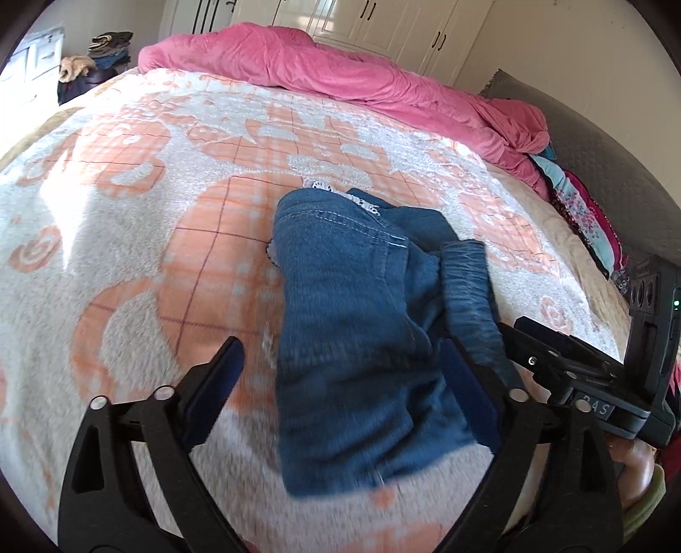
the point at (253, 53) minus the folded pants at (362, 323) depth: 365 mm
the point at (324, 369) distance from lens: 94 mm
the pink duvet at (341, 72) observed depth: 575 mm
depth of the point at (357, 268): 133 mm
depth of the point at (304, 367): 95 mm
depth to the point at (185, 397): 64 mm
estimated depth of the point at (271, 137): 316 mm
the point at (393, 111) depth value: 649 mm
